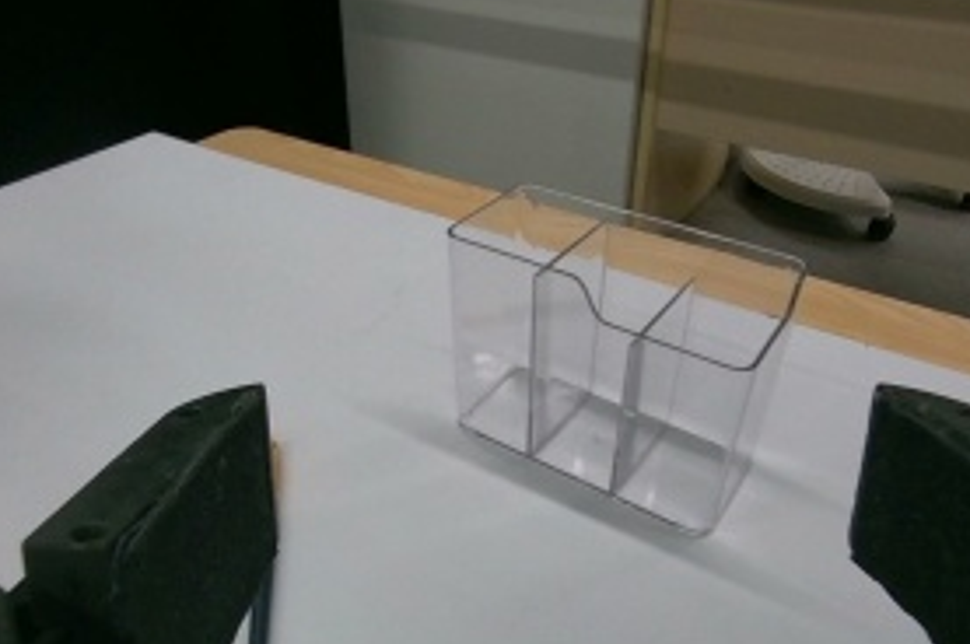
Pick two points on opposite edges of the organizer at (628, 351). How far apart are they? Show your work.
Real size: about 11.4 cm
Edges: (559, 471), (640, 214)
Apparent size = sqrt((640 - 559)^2 + (471 - 214)^2) = 269 px
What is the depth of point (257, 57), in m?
1.553
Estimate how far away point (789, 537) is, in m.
0.304
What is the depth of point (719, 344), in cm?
31.1
